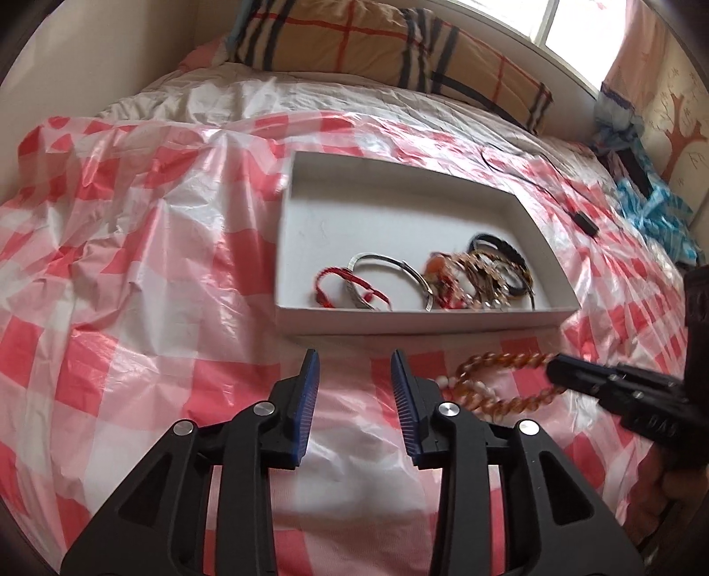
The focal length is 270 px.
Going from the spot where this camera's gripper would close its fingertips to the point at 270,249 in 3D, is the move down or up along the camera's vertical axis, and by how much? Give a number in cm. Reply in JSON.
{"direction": "up", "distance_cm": 6.5}

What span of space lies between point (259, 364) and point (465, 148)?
1.808ft

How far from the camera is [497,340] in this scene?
7.87 inches

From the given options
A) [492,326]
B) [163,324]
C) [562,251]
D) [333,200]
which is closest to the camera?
[163,324]

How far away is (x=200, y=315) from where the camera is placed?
16.2 cm

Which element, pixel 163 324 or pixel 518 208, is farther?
pixel 518 208

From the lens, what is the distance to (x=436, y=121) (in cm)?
59.3

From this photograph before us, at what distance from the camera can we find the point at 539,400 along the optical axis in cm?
13.6

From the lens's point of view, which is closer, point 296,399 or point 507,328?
point 296,399

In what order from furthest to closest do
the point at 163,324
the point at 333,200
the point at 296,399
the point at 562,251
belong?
1. the point at 562,251
2. the point at 333,200
3. the point at 163,324
4. the point at 296,399

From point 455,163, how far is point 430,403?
0.44 metres

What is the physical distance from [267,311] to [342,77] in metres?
0.79

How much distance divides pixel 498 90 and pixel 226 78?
35.83 inches

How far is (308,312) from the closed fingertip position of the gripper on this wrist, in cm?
3.9

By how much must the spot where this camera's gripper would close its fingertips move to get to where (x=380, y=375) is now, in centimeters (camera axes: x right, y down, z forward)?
(1.8, 2.0, 3.4)

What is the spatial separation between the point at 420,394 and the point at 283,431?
0.05 metres

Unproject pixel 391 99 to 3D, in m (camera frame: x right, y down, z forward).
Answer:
(0.106, -0.514, 0.607)

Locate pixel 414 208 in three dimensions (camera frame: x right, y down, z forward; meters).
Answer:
(0.068, -0.086, 0.283)

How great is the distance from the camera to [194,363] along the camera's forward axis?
5.63 inches

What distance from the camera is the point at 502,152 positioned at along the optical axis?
0.54 metres

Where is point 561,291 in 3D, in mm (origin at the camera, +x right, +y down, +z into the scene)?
(230, 3, 236)

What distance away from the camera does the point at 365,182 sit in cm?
28.5

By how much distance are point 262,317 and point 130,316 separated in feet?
0.30

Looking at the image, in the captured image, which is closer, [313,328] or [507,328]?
[313,328]

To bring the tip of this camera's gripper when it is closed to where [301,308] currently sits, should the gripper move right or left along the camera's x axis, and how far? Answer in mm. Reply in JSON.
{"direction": "left", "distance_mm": 28}

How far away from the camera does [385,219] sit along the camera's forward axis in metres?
0.26

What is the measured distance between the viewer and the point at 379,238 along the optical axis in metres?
0.24
